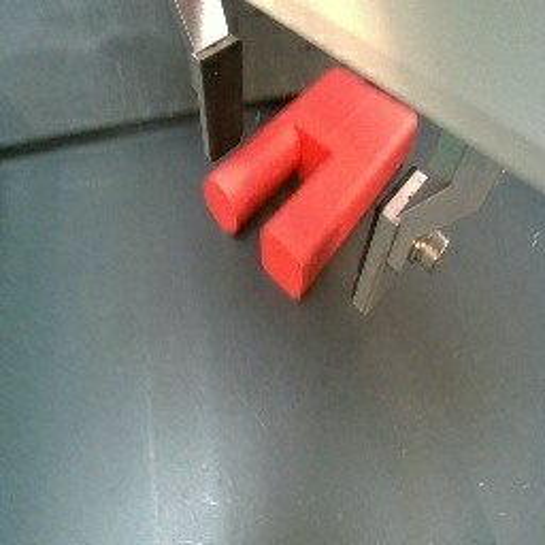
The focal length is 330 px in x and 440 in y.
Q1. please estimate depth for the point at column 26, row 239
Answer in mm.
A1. 170 mm.

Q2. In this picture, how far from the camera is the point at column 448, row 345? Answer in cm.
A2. 14.4 cm.

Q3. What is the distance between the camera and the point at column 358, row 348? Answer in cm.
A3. 14.4 cm.

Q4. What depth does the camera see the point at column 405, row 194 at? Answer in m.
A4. 0.104 m.

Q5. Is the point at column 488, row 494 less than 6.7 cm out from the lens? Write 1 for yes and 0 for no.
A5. 0

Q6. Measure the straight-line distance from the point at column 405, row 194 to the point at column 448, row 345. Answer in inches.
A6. 2.7 in.

